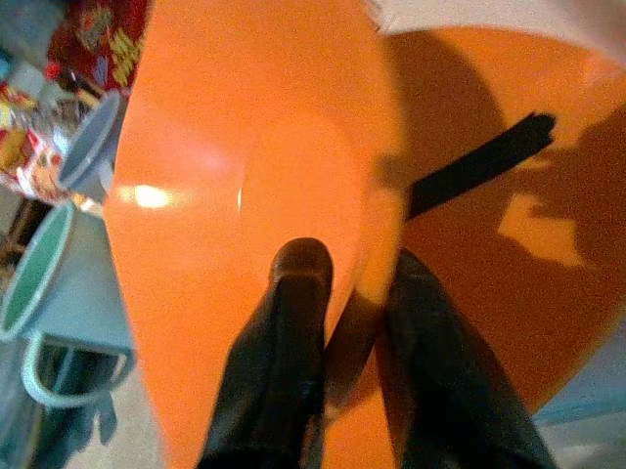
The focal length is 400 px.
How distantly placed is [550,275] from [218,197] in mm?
152

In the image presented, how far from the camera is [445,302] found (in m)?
0.069

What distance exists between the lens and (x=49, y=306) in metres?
0.198

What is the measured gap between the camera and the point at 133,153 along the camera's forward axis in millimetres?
209

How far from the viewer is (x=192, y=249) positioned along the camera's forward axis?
8.30 inches

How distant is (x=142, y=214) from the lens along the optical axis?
22.0 cm

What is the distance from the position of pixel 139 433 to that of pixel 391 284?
0.219m

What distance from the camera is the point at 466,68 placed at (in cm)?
15.0

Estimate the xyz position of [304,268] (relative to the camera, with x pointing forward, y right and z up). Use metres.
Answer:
(0.076, -0.002, -0.007)

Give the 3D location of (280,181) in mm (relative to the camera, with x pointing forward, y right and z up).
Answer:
(176, -15, 22)

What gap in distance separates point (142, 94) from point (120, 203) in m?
0.064

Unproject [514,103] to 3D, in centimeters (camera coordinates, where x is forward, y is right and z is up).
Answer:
(13.7, 6.9, 4.4)

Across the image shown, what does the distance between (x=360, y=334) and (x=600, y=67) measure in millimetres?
111

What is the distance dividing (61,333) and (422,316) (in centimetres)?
21.3

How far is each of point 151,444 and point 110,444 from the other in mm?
49

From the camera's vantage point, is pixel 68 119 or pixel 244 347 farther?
pixel 68 119

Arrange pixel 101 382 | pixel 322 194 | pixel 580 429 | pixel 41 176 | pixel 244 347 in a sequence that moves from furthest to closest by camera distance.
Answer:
pixel 41 176
pixel 101 382
pixel 322 194
pixel 580 429
pixel 244 347

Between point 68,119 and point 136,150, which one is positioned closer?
point 136,150

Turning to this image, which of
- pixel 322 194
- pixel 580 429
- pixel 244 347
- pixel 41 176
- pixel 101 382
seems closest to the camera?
pixel 244 347

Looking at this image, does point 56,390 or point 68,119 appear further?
point 68,119

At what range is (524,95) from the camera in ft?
0.443

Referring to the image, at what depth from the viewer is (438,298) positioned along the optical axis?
6.9 cm

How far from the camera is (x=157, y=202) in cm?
21.8
